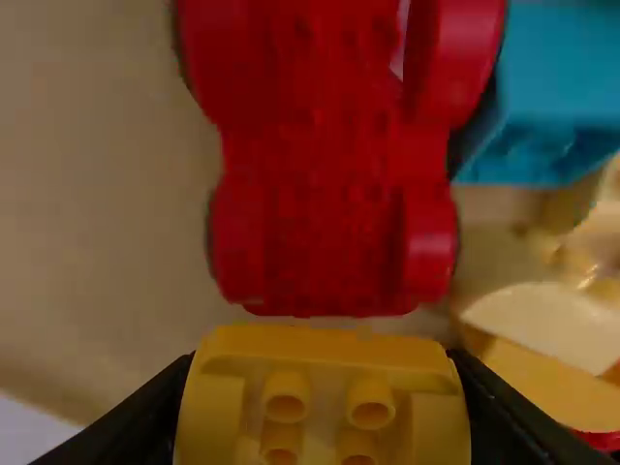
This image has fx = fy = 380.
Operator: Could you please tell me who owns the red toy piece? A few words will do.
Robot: Sorry, the photo can't show that.
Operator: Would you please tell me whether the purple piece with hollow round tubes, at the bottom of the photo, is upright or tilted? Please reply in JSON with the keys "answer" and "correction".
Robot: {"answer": null, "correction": "The piece with hollow round tubes at the bottom is yellow, not purple."}
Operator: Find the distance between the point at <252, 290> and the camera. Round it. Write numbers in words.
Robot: Three inches.
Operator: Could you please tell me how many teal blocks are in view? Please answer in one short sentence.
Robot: There is one teal block in view.
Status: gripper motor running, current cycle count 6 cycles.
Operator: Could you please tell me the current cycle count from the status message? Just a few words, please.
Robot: 6 cycles
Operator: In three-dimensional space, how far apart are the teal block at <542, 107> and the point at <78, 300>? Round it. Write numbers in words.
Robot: Six inches.
